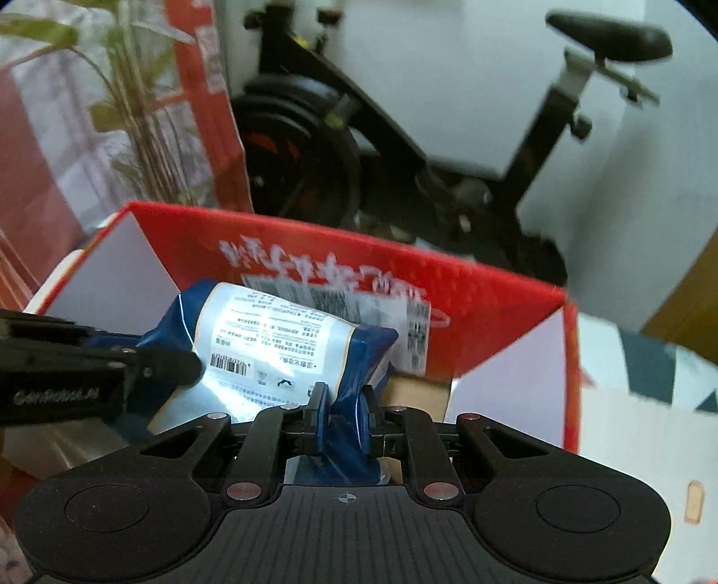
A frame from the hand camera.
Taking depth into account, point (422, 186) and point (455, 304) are 39.9 cm apart.
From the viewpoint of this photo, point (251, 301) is 17.6 cm away.
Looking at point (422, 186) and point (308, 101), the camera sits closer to point (422, 186).
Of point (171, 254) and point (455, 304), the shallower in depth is point (455, 304).
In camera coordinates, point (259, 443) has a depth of 7.5 cm.
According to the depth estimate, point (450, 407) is 22.2 cm from the camera.
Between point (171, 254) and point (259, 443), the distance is 21.4 cm.
